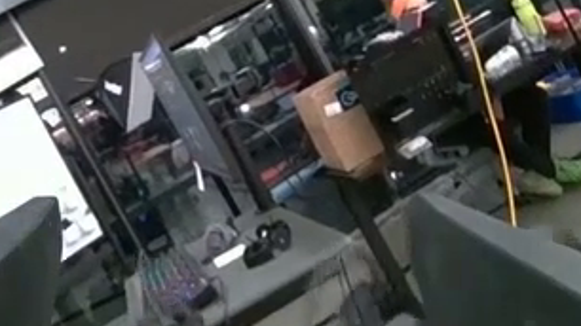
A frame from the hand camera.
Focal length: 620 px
> Find the distance between the surface at x=150, y=10 and the camera.
366 centimeters
> Of the two, the surface at x=10, y=203 and the surface at x=532, y=124, which is closest to the camera?
the surface at x=10, y=203
> distance from camera to the surface at x=19, y=36?
334 centimeters
> camera to the surface at x=534, y=249 distance pls
9 centimeters
> Along the viewing direction, how far away is the surface at x=224, y=249?
150 centimeters
> If I'm looking through this camera, how far away is the surface at x=16, y=52?
334 centimeters
